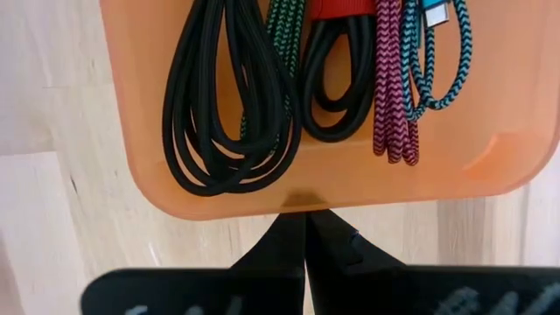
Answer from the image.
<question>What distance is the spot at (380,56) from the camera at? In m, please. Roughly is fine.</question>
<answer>0.11 m</answer>
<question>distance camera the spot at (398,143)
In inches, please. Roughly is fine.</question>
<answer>4 in</answer>
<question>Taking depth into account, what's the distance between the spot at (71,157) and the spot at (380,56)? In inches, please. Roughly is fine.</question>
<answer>6 in</answer>
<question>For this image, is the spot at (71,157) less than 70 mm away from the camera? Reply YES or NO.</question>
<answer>NO</answer>
